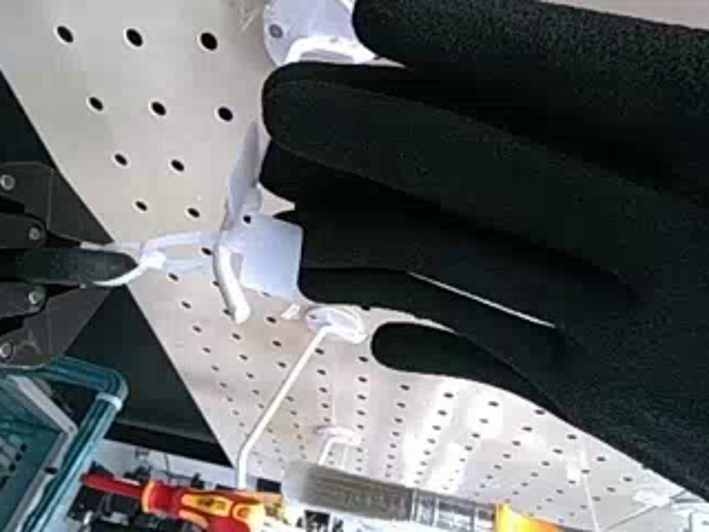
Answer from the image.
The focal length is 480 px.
* **the spot at (189, 100) or the spot at (36, 446) in front:** The spot at (189, 100).
* **depth of the spot at (231, 87):** 0.174 m.
* **the spot at (490, 91) camera distance:** 0.083 m.
* **camera depth of the spot at (492, 180):** 0.083 m.
* **proximity winner the spot at (54, 391) vs the spot at (111, 151):** The spot at (111, 151).
* **direct distance the spot at (231, 87)–the spot at (36, 446):** 0.418 m.
* **range the spot at (490, 91) to the spot at (189, 100):** 0.136 m.
